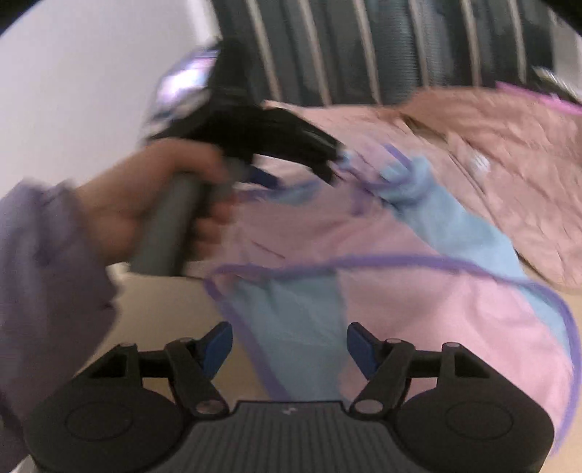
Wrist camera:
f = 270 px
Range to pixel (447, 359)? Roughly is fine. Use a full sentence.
The distance from the camera to pixel (447, 359) is 7 cm.
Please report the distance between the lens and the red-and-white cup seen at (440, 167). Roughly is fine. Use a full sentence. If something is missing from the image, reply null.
null
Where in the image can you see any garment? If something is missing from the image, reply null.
(418, 298)
